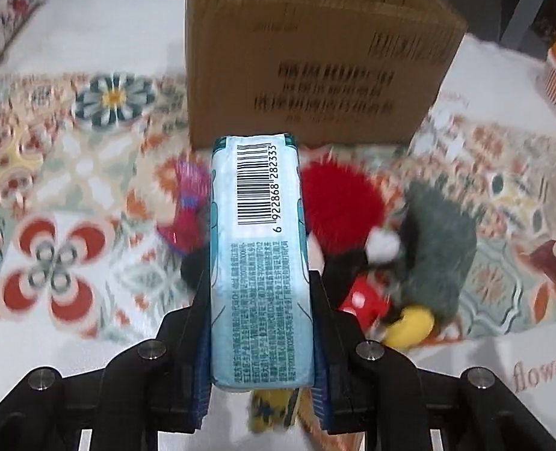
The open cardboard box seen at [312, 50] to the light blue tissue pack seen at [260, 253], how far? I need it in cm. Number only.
21.6

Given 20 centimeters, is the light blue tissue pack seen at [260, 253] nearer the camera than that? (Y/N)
Y

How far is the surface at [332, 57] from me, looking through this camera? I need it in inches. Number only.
10.4

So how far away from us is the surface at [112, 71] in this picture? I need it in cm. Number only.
38.0

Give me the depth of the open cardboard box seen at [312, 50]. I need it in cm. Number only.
25.7

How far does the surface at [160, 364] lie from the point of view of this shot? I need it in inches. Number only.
3.0

